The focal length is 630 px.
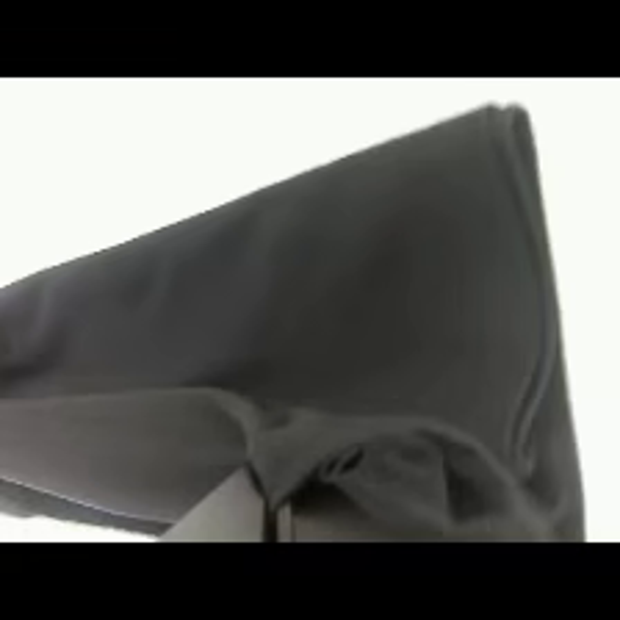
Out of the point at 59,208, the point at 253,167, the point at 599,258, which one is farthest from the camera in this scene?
the point at 59,208

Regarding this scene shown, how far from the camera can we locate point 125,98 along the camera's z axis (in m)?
0.31

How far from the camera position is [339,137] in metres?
0.24

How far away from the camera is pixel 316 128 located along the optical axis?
0.24 metres

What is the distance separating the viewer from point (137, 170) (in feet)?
1.05

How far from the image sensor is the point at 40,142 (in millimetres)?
369

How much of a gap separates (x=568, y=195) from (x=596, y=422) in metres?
0.07

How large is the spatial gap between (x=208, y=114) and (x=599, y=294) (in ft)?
0.57

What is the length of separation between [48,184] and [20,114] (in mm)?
44

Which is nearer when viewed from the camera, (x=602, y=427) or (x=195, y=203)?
(x=602, y=427)

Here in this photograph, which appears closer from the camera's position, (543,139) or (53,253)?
(543,139)

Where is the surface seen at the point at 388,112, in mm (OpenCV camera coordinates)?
(42, -82, 224)

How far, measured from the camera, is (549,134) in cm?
19.3

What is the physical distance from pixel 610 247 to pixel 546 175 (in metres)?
0.03

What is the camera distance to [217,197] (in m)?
0.29

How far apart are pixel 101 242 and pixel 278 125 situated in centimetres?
14.1

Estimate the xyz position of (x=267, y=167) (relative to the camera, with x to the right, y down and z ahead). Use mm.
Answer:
(-1, -74, 265)

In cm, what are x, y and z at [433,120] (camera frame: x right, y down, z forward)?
(5.5, -7.6, 21.5)

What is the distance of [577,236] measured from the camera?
0.20 meters

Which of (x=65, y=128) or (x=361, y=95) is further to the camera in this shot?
(x=65, y=128)

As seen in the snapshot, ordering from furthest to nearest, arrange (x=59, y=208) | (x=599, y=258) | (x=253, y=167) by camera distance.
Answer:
(x=59, y=208) > (x=253, y=167) > (x=599, y=258)

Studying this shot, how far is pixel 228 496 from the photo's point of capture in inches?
6.07
